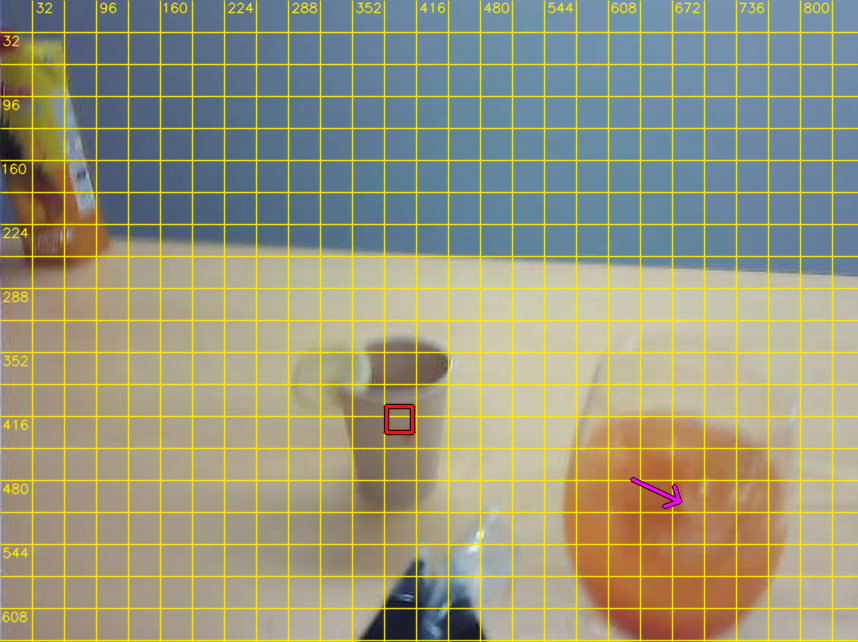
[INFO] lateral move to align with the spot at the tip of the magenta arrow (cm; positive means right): +6.8
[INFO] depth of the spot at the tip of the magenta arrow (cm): 22.7
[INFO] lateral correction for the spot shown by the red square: left
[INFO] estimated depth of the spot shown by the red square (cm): 41.6
